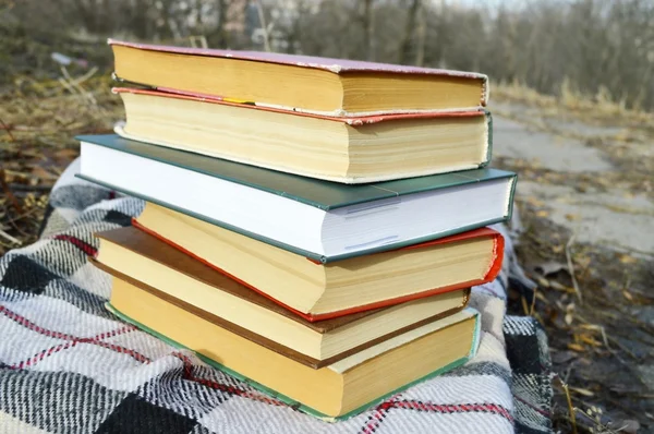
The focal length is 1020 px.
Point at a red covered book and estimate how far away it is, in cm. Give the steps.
Pixel: (310, 136)
Edges: (126, 120), (489, 153)
Apparent span = sqrt((489 - 126)**2 + (153 - 120)**2) = 364 px
Real span ~ 22.1 cm
Depth = focal length * real span / apparent span = 1020 * 22.1 / 364 = 61.9 cm
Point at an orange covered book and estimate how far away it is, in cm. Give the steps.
Pixel: (332, 277)
Edges: (133, 221), (493, 277)
Apparent span = sqrt((493 - 133)**2 + (277 - 221)**2) = 364 px
Real span ~ 21.9 cm
Depth = focal length * real span / apparent span = 1020 * 21.9 / 364 = 61.4 cm
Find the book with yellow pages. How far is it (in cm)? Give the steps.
Pixel: (298, 79)
Edges: (114, 62), (487, 98)
Apparent span = sqrt((487 - 114)**2 + (98 - 62)**2) = 375 px
Real span ~ 22.3 cm
Depth = focal length * real span / apparent span = 1020 * 22.3 / 375 = 60.7 cm
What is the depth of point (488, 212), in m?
0.655
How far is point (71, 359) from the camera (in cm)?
62.2
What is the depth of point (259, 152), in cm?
61.6
